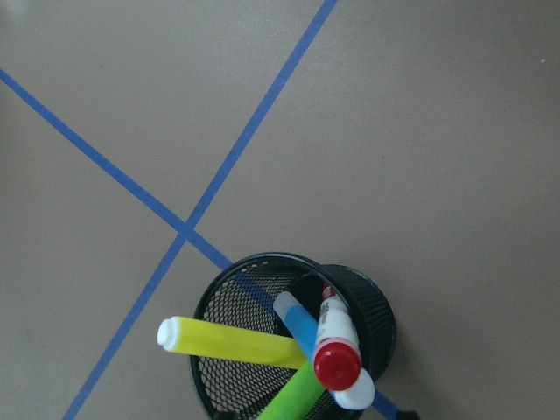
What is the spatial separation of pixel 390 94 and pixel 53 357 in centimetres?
36.2

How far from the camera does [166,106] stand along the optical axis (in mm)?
355

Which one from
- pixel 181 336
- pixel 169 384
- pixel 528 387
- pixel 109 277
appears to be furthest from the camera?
pixel 109 277

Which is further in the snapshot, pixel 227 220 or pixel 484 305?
pixel 227 220

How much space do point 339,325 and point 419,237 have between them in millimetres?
129

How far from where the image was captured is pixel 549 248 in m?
0.23

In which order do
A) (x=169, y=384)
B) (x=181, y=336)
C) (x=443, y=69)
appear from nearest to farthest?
(x=181, y=336)
(x=443, y=69)
(x=169, y=384)

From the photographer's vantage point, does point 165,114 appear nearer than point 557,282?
No

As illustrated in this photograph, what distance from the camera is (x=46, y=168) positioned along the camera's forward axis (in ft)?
1.33

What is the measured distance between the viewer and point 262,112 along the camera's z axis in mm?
315

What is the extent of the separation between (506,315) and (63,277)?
35.9cm

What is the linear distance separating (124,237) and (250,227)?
0.404 feet

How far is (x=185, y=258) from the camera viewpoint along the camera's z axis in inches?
12.71

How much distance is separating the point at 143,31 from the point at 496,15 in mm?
297

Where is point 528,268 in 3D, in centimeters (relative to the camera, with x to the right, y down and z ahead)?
(14.2, 3.4, 23.0)

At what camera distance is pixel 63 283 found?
37.2 centimetres

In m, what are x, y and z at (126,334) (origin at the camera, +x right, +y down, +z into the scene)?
(-0.128, 0.105, 0.335)

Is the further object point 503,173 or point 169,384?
point 169,384

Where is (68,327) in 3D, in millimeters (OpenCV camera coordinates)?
(-190, 107, 361)

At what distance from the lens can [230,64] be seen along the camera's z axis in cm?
33.4

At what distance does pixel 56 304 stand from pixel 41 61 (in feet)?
0.85

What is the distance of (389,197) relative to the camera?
0.27m

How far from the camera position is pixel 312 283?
0.889ft
